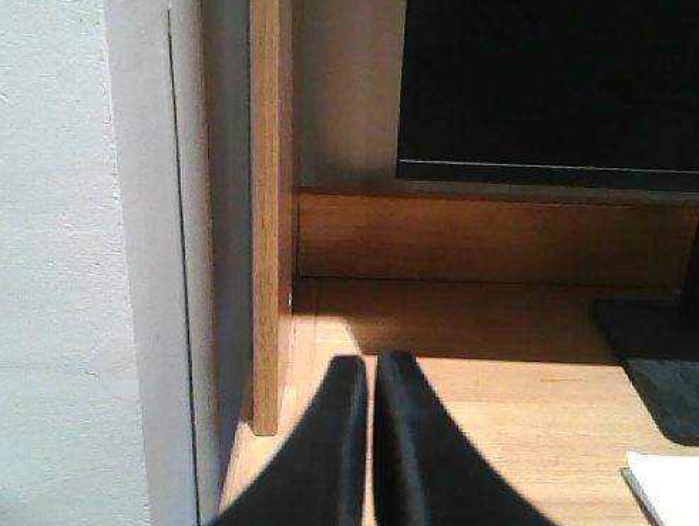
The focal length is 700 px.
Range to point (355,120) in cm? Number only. 62.3
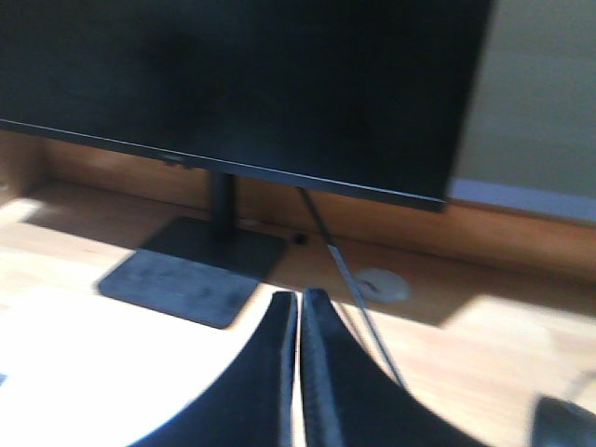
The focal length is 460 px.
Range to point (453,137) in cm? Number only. 37.8
